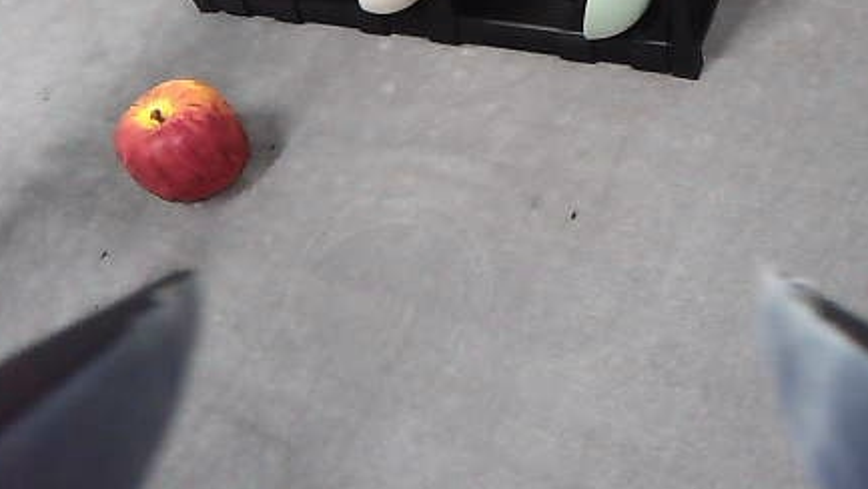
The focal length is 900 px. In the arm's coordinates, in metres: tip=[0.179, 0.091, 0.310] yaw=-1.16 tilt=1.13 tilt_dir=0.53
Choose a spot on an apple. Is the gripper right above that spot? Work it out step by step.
Apple: pixel (183, 145)
Spot straight below the gripper: below the picture
Gap right in the picture ≈ -0.249 m
Gap up in the picture ≈ 0.281 m
Picture right, in the arm's axes = (cos(yaw), sin(yaw)) = (cos(-1.16), sin(-1.16)) = (0.399, -0.917)
Picture up, in the arm's axes = (-sin(yaw), cos(yaw)) = (0.917, 0.399)
Move = gap right × picture right + gap up × picture up = -0.249 × (0.399, -0.917) + 0.281 × (0.917, 0.399) = (0.158, 0.340) m
New position = tip + move = (0.179, 0.091) + (0.158, 0.340) = (0.337, 0.431) m
Length of the move = √(0.158² + 0.340²) = 0.375 m
Lined up (within 0.02 m)? 0.375 ≥ 0.02, so no
